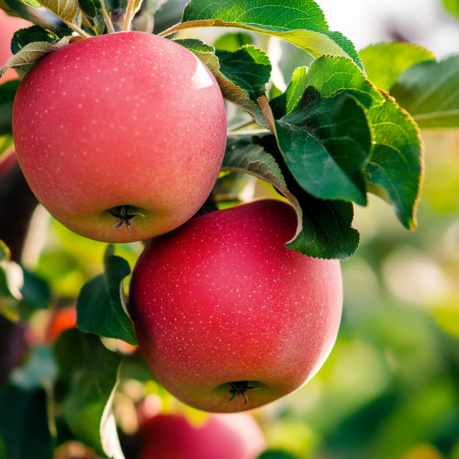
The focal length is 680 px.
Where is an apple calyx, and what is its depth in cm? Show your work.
Pixel: (123, 216)
Endpoints: (108, 211), (145, 217)
Apparent size = √((145 − 108)² + (217 − 211)²) = 37 px
Real size ≈ 1.4 cm
Distance = focal length × real size / apparent size = 680 × 1.4 / 37 = 25.7 cm
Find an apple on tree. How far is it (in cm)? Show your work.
Pixel: (119, 136)
Endpoints: (13, 114), (222, 156)
Apparent size = √((222 − 13)² + (156 − 114)²) = 213 px
Real size ≈ 7.3 cm
Distance = focal length × real size / apparent size = 680 × 7.3 / 213 = 23.3 cm
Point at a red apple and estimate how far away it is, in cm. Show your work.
Pixel: (234, 307)
Endpoints: (140, 346), (339, 265)
Apparent size = √((339 − 140)² + (346 − 265)²) = 215 px
Real size ≈ 8.6 cm
Distance = focal length × real size / apparent size = 680 × 8.6 / 215 = 27.2 cm
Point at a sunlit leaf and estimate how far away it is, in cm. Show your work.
Pixel: (396, 160)
Endpoints: (387, 98), (407, 227)
Apparent size = √((407 − 387)² + (227 − 98)²) = 131 px
Real size ≈ 4.4 cm
Distance = focal length × real size / apparent size = 680 × 4.4 / 131 = 22.8 cm
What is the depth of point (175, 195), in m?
0.243
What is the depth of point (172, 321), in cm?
27.3
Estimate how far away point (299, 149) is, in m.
0.242
